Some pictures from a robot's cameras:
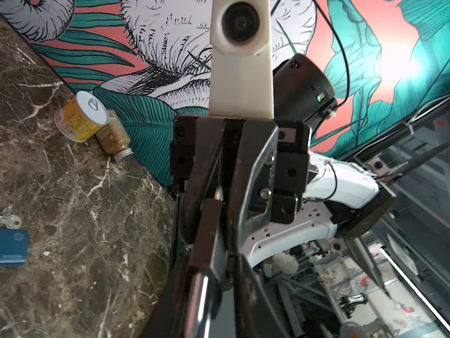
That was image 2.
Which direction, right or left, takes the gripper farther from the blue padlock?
right
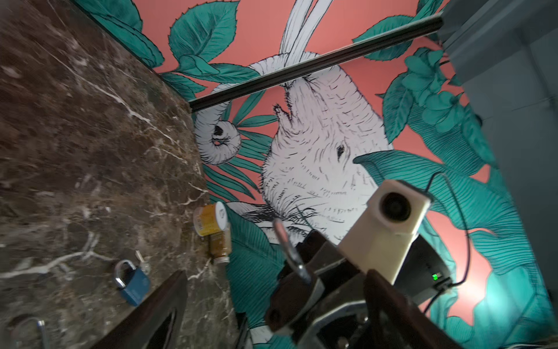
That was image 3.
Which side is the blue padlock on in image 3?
left
